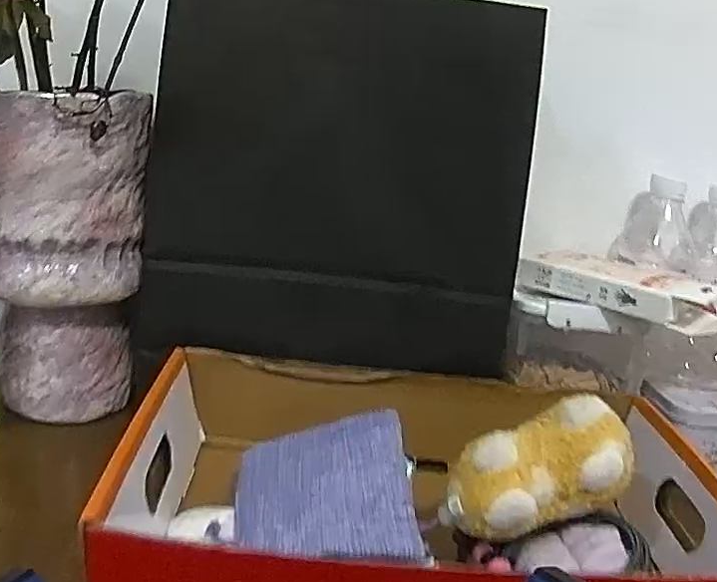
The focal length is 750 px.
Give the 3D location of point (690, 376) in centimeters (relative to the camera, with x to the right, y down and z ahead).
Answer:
(29.3, 6.7, 60.4)

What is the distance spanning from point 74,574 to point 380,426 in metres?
0.187

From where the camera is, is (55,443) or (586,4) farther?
(586,4)

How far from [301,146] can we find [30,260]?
19.5 cm

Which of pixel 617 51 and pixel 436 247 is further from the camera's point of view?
pixel 617 51

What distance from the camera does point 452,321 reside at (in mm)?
509

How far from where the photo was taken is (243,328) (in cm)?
50.2

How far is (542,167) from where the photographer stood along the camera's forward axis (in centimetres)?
61.1

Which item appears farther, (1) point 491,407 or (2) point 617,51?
(2) point 617,51

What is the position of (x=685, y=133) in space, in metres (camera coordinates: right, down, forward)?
(0.292, -0.147, 0.611)

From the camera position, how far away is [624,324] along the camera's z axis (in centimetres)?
51.4

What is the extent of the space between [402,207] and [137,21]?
0.268 m

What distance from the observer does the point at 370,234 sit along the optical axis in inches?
19.56

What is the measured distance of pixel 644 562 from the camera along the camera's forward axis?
34.4cm

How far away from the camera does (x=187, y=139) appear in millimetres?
475

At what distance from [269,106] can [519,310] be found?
0.221 m

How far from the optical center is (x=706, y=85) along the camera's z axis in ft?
1.973
